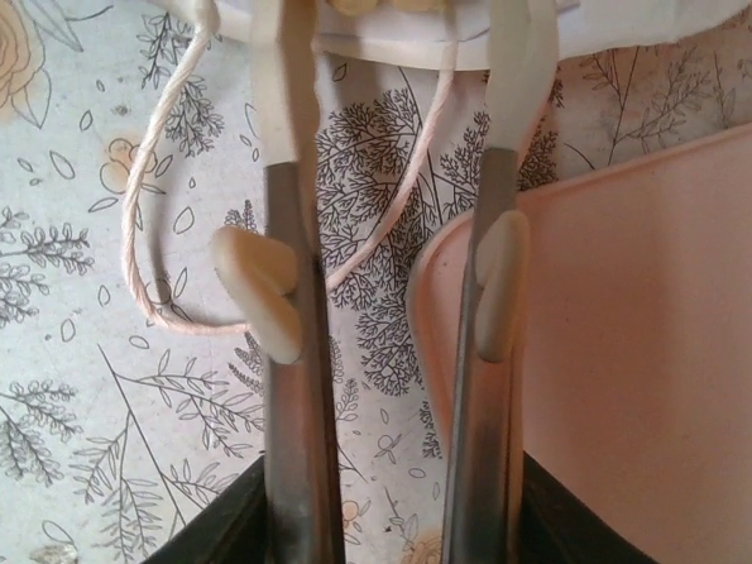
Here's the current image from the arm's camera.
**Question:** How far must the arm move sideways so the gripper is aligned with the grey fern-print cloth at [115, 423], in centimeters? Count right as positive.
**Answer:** -8.9

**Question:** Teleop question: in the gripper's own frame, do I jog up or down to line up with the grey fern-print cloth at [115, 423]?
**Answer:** down

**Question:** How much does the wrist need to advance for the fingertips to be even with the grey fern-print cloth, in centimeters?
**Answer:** 5.4

